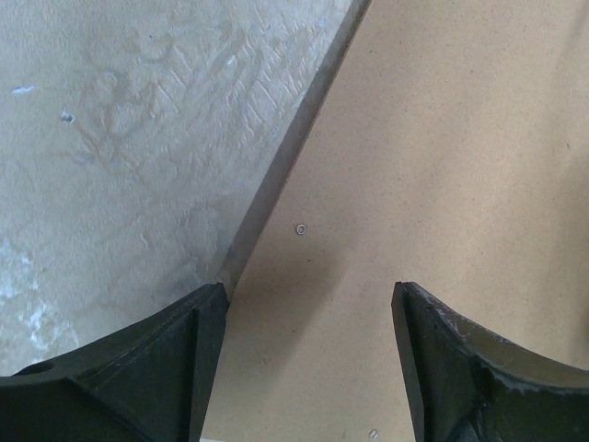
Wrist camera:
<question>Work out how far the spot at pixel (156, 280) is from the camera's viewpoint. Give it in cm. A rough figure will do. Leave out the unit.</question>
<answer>15</answer>
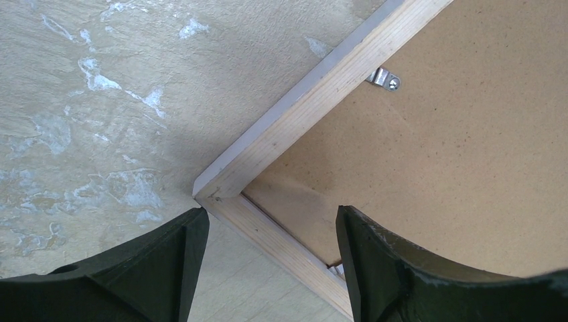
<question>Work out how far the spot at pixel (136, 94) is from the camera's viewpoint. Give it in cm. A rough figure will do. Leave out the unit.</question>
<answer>13</answer>
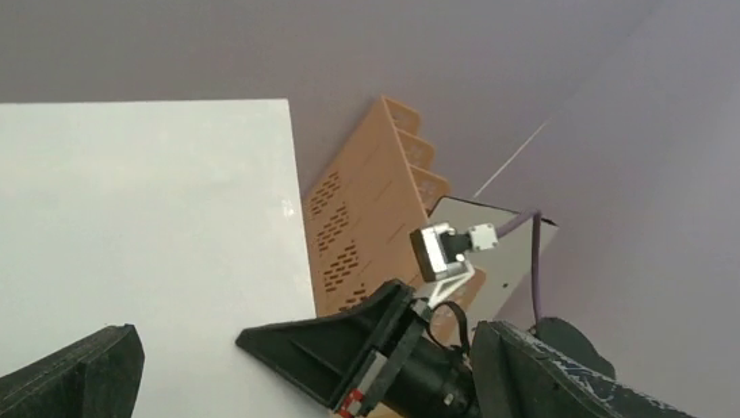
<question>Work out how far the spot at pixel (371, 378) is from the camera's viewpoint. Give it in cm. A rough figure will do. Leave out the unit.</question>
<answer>38</answer>
